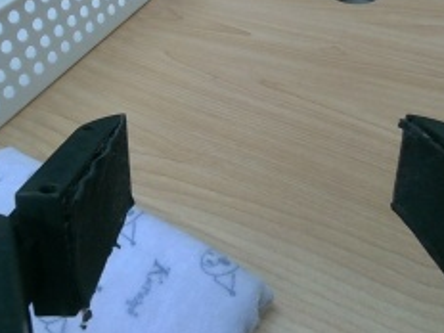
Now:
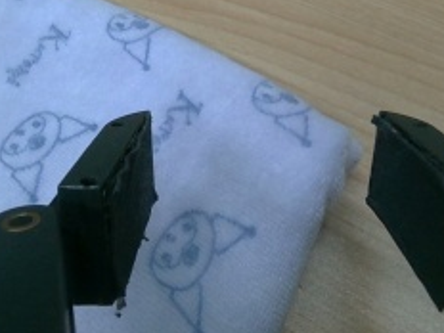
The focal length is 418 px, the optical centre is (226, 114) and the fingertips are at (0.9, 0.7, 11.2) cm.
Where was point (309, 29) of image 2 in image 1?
[243, 203]
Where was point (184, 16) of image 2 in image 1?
[157, 196]
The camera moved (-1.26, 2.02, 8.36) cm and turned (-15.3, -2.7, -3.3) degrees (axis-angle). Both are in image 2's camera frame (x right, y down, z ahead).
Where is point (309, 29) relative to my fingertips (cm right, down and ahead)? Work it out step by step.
Same point in image 1: (243, 203)
Lens distortion: small
With the camera's turn undone = (243, 203) rotated by (15.3, 2.7, 3.3) degrees = (260, 92)
Disparity in y = 92 − 29 = 63 px
Pixels from centre = 92 − 114 = -22 px
Depth = (focal length × move down − pixels from centre × move ahead) / disparity = (418 × 2.02 − (-22) × 8.36) / 63 = (844.36 − (-183.92)) / 63 = 1028.28 / 63 = 16.3 cm
Right of the camera = (x − centre x) × depth / focal length = (309 − 226) × 16.3 / 418 = 3.2 cm
Down from the camera = (y − centre y) × depth / focal length = (29 − 114) × 16.3 / 418 = -3.3 cm
Offset = (right, down, depth) − fingertips = (3.2, -3.3, 16.3) − (0.9, 0.7, 11.2) = (2.3, -4.0, 5.1) cm
Would closing now pinch that exact spot? no
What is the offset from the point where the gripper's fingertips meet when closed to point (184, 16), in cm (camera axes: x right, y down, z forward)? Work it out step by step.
Same point in image 1: (157, 196)
Lens distortion: small
With the camera's turn undone = (157, 196) rotated by (15.3, 2.7, 3.3) degrees = (177, 80)
Disparity in y = 80 − 16 = 64 px
Pixels from centre = 80 − 114 = -34 px
Depth = (focal length × move down − pixels from centre × move ahead) / disparity = (418 × 2.02 − (-34) × 8.36) / 64 = (844.36 − (-284.24)) / 64 = 1128.6 / 64 = 17.6 cm
Right of the camera = (x − centre x) × depth / focal length = (184 − 226) × 17.6 / 418 = -1.8 cm
Down from the camera = (y − centre y) × depth / focal length = (16 − 114) × 17.6 / 418 = -4.1 cm
Offset = (right, down, depth) − fingertips = (-1.8, -4.1, 17.6) − (0.9, 0.7, 11.2) = (-2.7, -4.8, 6.4) cm
Would closing now pinch that exact spot? no
